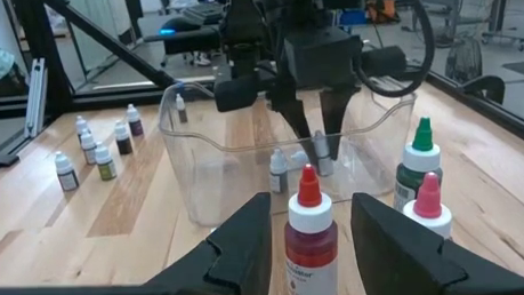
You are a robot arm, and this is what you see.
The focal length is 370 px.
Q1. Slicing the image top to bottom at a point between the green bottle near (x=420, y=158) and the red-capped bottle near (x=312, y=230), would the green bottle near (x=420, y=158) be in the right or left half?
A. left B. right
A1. B

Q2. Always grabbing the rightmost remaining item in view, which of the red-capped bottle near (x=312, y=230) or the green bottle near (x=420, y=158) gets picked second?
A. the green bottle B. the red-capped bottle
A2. B

